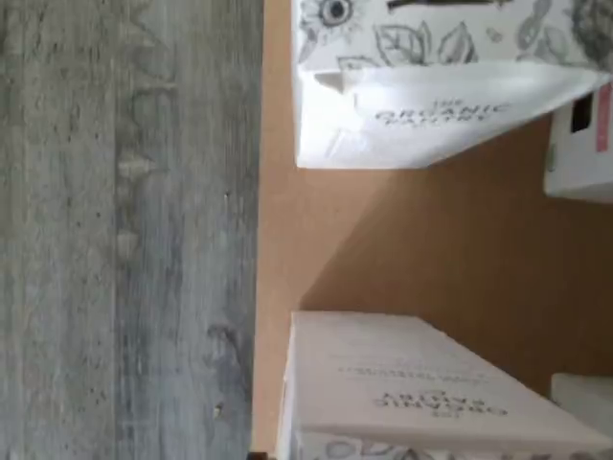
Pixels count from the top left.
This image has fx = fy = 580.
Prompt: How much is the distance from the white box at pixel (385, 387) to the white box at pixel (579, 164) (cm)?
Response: 16.0 centimeters.

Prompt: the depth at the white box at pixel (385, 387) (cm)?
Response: 15.0 centimeters.

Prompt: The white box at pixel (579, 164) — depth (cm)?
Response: 25.4 centimeters.

